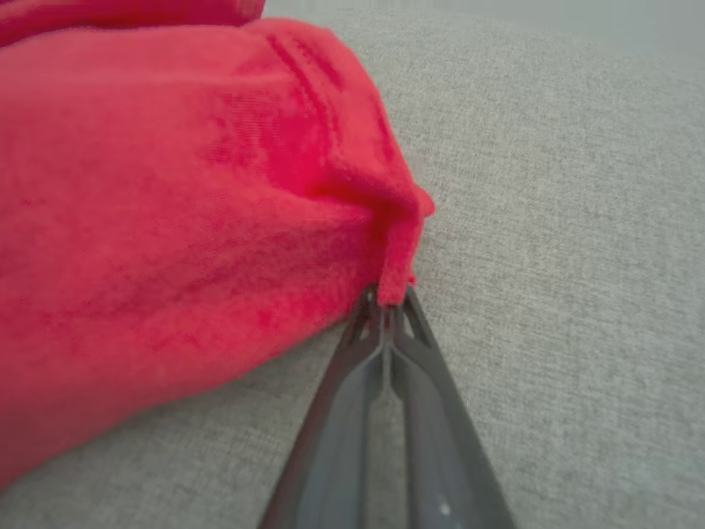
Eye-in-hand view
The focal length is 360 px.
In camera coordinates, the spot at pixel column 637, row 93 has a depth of 0.172 meters.
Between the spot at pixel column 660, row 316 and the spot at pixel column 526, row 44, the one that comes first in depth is the spot at pixel column 660, row 316.
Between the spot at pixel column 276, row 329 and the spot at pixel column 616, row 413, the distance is 0.090 meters.
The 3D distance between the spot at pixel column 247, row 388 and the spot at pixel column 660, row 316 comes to 0.122 meters.
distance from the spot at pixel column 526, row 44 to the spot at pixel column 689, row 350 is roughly 0.186 meters
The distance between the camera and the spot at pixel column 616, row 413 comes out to 0.089 meters.
